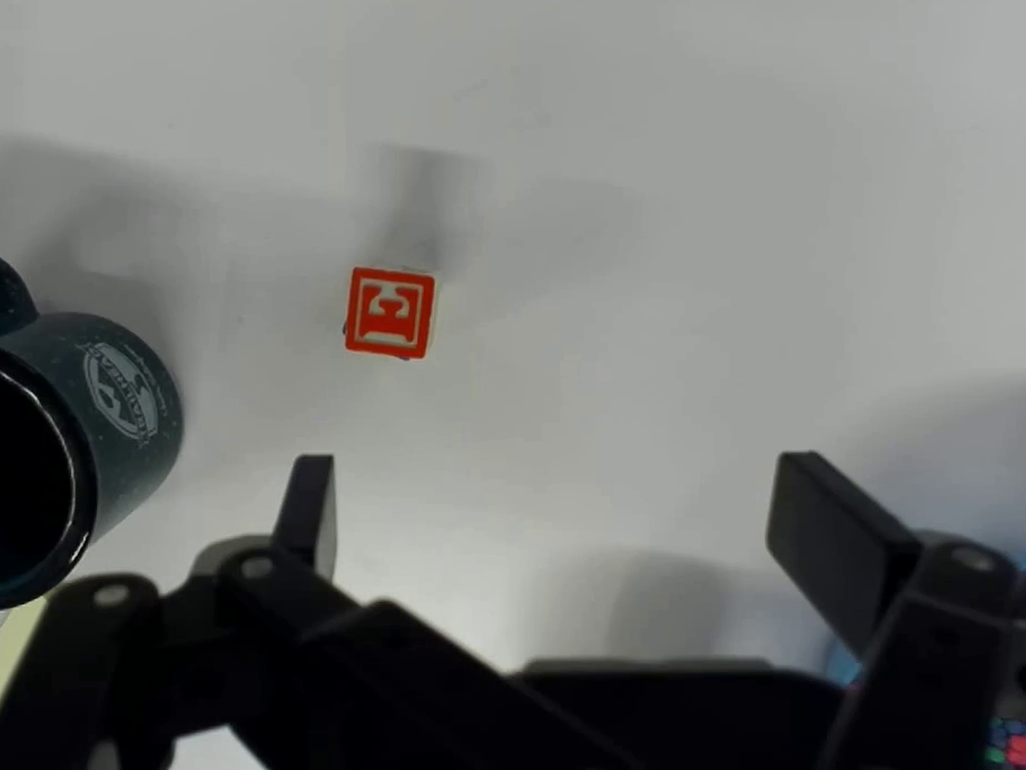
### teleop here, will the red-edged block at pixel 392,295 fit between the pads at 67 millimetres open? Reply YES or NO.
YES

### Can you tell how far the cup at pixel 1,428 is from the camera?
The cup at pixel 1,428 sits about 30.7 centimetres away.

